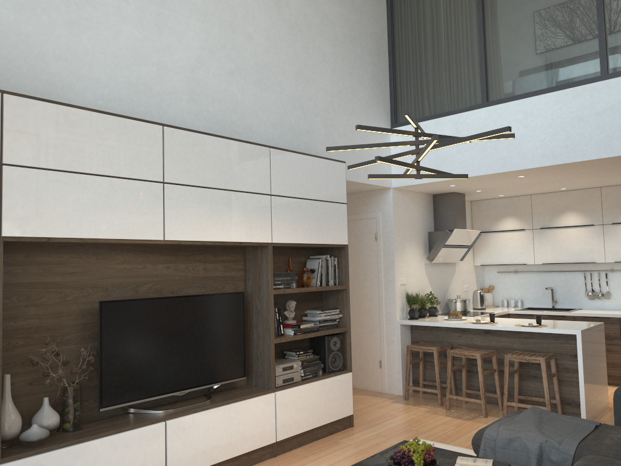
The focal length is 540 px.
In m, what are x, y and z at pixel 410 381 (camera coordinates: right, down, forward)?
(1.17, 1.74, 6.29)

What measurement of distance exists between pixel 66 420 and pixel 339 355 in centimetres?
244

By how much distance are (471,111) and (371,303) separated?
8.10 ft

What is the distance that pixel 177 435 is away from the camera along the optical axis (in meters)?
3.58

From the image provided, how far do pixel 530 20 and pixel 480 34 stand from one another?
1.67 ft

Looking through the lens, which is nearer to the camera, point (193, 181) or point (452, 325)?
point (193, 181)

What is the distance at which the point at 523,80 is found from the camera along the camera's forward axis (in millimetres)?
5383

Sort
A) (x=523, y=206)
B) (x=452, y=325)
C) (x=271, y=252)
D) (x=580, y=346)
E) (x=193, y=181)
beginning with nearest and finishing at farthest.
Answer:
(x=193, y=181), (x=271, y=252), (x=580, y=346), (x=452, y=325), (x=523, y=206)

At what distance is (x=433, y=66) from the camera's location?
6.07 meters

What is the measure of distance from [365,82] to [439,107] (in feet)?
2.86

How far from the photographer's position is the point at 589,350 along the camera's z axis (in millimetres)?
5066

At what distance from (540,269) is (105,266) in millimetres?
6014

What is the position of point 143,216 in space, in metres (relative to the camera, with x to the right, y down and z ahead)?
(-1.09, -0.10, 3.49)

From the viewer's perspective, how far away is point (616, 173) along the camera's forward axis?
5698 millimetres

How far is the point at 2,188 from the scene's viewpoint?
9.48 ft

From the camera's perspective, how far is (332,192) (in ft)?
16.2

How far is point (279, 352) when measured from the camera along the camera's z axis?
4781 millimetres

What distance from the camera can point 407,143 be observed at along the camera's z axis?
3.16 m

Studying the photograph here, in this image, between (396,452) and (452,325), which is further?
(452,325)

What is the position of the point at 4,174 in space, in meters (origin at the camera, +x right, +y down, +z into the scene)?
(-1.64, -0.31, 2.89)

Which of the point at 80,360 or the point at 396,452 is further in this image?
the point at 80,360

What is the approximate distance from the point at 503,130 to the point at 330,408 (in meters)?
3.01

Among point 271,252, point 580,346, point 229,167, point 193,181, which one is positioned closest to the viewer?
point 193,181
